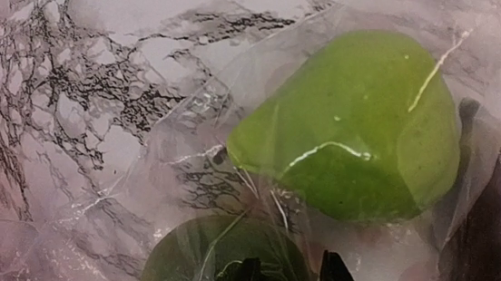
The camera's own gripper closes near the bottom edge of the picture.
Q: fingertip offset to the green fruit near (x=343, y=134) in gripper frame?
About 0.015 metres to the right, 0.041 metres up and 0.017 metres forward.

